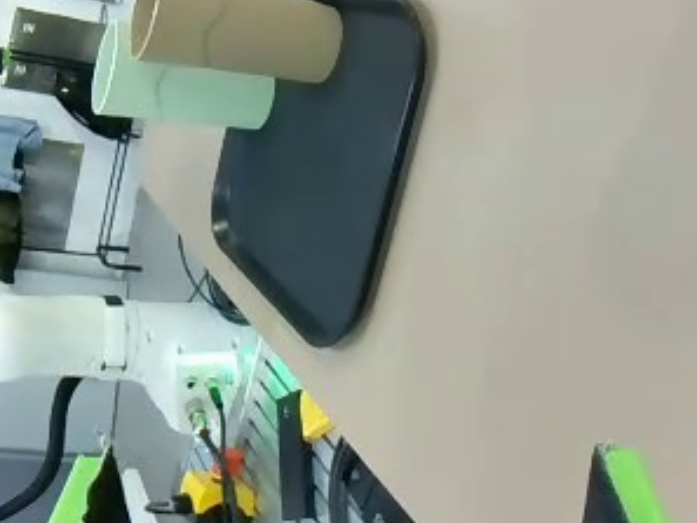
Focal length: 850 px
Of the point at (461, 233) and the point at (266, 324), is the latter farther from the camera? (yes/no)
=> yes
Calculate the distance from the point at (266, 324) to the point at (238, 364).
=> 15.4 inches
Check whether the distance from the camera to the point at (193, 12) is below 50 inches. (yes/no)
=> yes
Is the distance from the camera to the point at (238, 364) greater than the distance to the point at (261, 247)? (yes/no)
=> yes
The point at (78, 69) — depth?
=> 162.6 inches
From the camera, how far is the point at (134, 294)?
=> 177.7 inches
